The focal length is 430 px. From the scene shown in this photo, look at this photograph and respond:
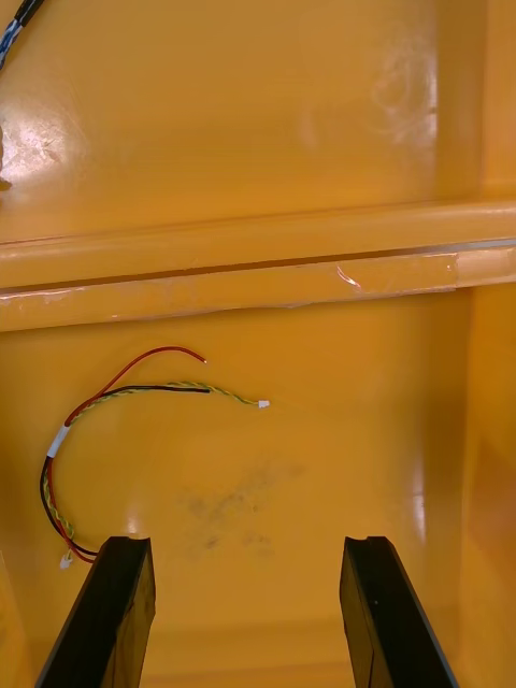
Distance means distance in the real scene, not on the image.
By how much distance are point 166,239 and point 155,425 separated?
127 millimetres

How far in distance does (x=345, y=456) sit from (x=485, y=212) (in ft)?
0.517

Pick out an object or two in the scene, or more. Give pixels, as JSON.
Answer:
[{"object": "cable", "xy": [59, 441]}]

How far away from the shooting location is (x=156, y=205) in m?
0.222

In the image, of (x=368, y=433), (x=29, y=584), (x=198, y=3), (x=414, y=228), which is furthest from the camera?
(x=29, y=584)

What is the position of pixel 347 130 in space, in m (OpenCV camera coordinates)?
(0.050, -0.109, 0.215)

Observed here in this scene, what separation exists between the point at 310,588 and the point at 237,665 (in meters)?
0.083

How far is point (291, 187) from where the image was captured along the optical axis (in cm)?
22.1

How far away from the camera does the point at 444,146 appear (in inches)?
8.57

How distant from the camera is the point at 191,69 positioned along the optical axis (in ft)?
0.676

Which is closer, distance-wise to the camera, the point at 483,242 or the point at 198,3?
the point at 483,242

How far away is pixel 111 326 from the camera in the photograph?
237mm

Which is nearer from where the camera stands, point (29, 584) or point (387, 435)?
point (387, 435)

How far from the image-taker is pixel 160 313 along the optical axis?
0.560ft

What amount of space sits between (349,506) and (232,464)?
80 millimetres

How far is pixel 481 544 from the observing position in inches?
10.24

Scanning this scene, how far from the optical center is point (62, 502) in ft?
0.868

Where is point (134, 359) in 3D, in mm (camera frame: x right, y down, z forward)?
(-65, 9, 242)
